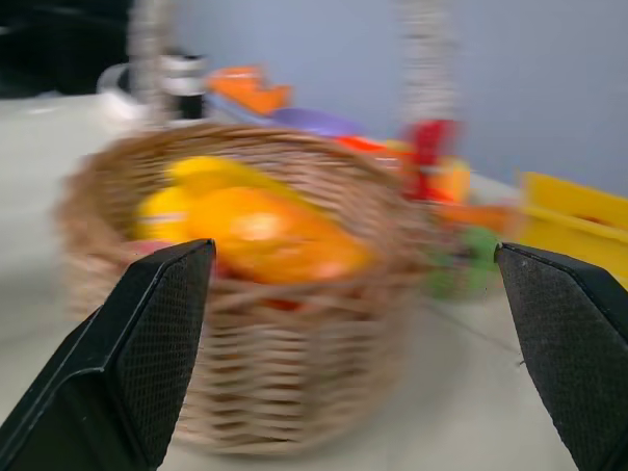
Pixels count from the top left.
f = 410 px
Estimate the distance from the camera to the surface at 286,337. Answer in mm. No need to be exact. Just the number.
155
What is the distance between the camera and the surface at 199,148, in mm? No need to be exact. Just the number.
299
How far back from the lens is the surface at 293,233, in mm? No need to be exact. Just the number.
212
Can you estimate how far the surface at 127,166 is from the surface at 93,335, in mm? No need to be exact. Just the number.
218
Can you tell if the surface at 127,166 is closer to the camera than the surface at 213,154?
yes
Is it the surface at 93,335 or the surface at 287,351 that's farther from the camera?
surface at 287,351
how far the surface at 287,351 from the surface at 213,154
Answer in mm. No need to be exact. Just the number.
193
